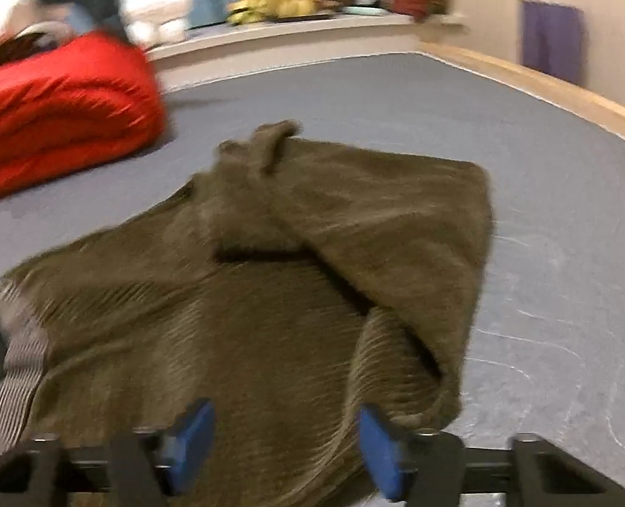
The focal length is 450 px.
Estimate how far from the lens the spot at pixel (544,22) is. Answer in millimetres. 1070 millimetres
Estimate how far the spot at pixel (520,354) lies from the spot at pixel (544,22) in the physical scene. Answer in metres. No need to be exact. 1.18 metres
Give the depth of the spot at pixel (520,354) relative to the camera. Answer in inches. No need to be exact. 13 inches
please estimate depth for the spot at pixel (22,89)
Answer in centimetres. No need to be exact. 67 centimetres
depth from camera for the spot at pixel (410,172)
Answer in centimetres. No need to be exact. 47 centimetres
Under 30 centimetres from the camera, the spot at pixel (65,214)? no
